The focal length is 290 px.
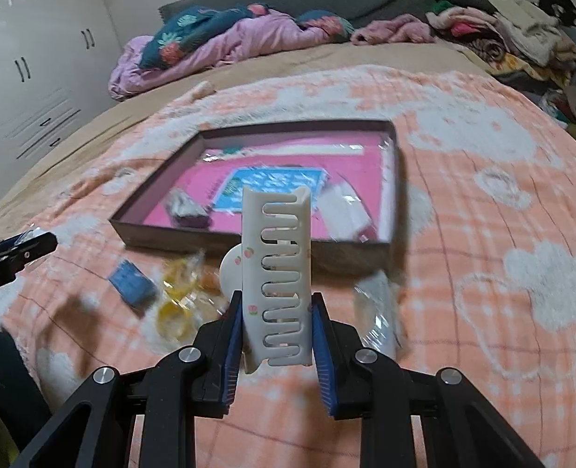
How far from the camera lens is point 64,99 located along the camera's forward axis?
5.584 feet

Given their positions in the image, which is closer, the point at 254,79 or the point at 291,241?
the point at 291,241

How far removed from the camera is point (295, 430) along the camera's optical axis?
15.1 centimetres

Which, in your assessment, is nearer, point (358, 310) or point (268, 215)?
point (268, 215)

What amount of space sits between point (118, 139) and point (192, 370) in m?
0.83

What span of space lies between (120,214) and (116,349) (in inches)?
6.61

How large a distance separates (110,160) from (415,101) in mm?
692

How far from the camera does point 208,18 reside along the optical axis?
1284 mm

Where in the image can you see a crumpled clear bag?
(376, 320)

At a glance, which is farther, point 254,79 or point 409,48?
point 409,48

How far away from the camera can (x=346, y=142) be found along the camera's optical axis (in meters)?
0.38

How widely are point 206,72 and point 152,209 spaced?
1325 mm

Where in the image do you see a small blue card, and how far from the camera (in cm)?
[133, 283], 23.5 cm

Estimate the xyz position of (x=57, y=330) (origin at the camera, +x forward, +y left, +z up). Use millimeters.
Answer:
(239, 268, -115)

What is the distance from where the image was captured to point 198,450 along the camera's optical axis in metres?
0.15

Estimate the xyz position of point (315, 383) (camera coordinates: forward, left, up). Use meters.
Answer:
(0.174, -0.019, -0.101)

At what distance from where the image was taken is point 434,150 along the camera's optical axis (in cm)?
33.6

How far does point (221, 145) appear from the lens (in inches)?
17.42

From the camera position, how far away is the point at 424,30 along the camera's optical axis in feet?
3.46
